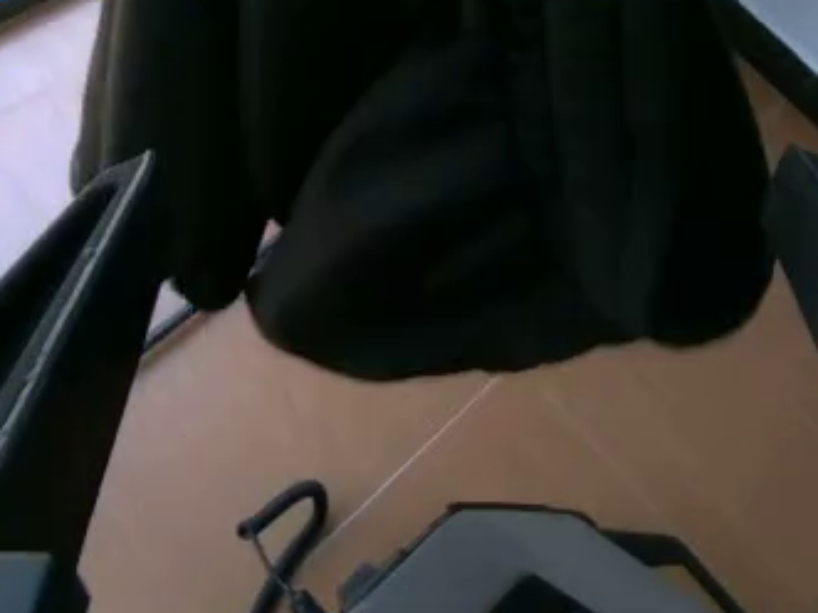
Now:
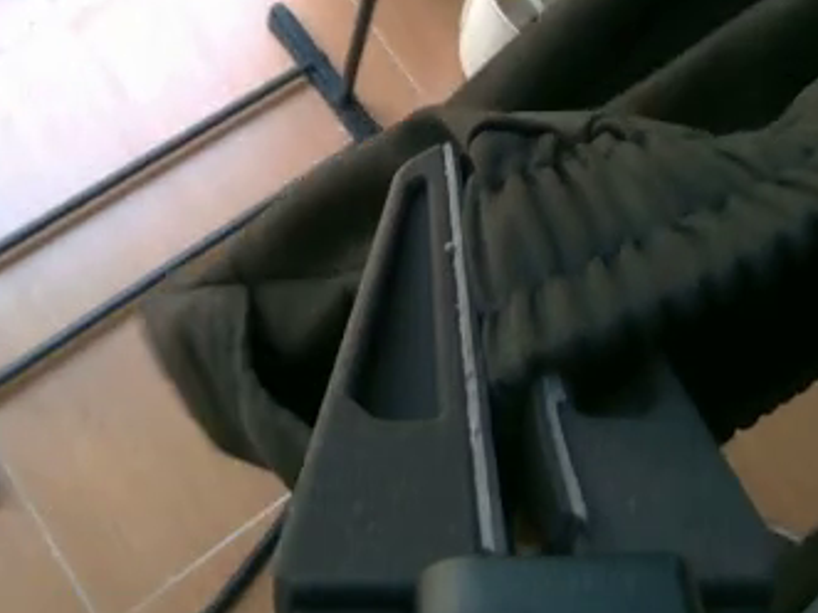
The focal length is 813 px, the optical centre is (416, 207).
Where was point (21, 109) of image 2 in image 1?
out of view
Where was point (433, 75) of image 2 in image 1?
hidden
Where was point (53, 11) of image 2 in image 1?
out of view
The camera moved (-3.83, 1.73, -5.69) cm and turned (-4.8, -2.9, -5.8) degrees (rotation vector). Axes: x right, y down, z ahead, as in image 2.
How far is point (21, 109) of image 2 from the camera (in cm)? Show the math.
Same point in image 1: out of view, so can't triangulate
Depth by eye ≈ 123.9 cm
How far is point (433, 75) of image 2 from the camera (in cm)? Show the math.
Same point in image 1: hidden, so can't triangulate
Depth by eye ≈ 139.2 cm
